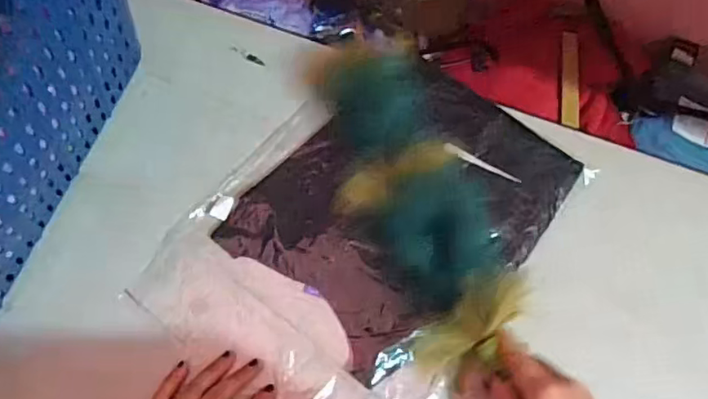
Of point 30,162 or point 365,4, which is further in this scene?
point 365,4

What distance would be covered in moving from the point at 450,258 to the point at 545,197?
0.12m

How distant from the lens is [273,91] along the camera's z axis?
2.023ft

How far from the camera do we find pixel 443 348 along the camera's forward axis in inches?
19.59

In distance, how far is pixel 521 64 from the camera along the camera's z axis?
1.06m

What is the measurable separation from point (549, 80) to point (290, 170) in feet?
2.17

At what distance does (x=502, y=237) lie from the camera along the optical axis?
534mm

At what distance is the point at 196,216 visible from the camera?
1.786ft

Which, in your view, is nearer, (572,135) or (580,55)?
(572,135)

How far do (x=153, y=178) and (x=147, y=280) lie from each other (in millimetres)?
110

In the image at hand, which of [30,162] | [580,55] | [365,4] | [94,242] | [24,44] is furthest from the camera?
[365,4]

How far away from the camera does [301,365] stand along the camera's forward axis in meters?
0.51

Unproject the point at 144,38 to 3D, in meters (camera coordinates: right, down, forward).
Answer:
(-0.209, -0.161, 0.578)

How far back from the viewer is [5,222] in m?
0.44

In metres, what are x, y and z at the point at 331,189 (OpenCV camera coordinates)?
(-0.020, -0.009, 0.534)

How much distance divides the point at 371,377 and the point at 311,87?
296 millimetres

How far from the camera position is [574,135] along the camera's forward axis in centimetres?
56.5

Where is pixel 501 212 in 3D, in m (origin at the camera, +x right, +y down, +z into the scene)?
(0.137, 0.012, 0.539)

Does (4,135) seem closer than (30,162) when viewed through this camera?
Yes

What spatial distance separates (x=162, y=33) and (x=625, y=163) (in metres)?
0.47

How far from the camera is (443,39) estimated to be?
1.18 meters

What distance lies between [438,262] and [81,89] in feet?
1.11

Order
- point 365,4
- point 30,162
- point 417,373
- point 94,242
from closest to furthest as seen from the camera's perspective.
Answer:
point 30,162
point 417,373
point 94,242
point 365,4
